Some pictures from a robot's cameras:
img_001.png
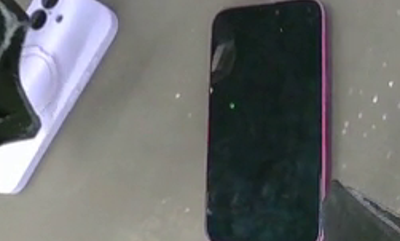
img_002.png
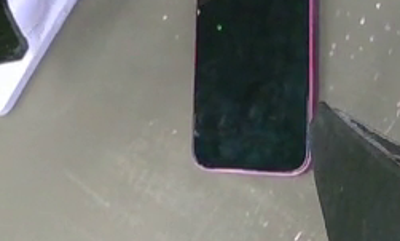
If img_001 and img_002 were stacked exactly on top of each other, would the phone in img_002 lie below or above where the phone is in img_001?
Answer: above
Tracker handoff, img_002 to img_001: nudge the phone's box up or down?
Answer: down
